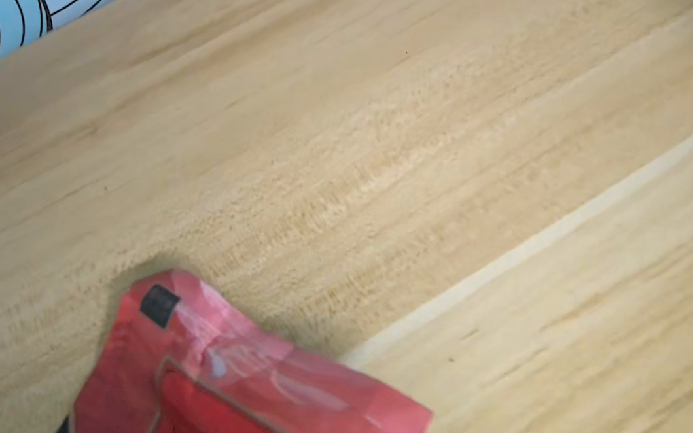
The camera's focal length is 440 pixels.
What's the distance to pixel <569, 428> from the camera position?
10.6 centimetres
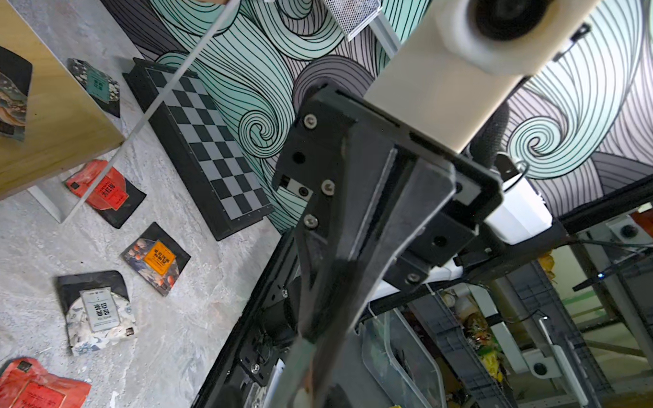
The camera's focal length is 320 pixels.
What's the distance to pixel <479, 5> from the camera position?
11.6 centimetres
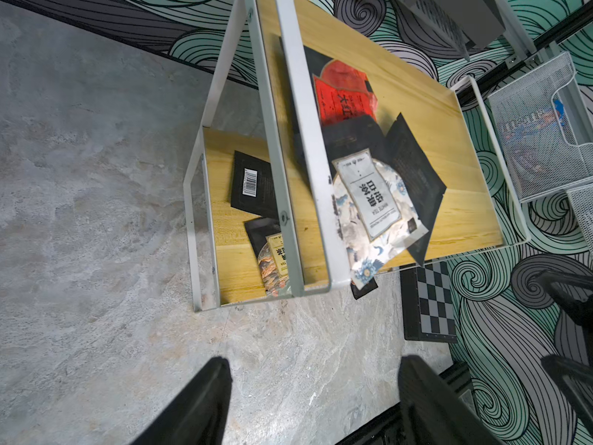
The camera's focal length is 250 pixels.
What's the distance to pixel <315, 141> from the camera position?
11.9 centimetres
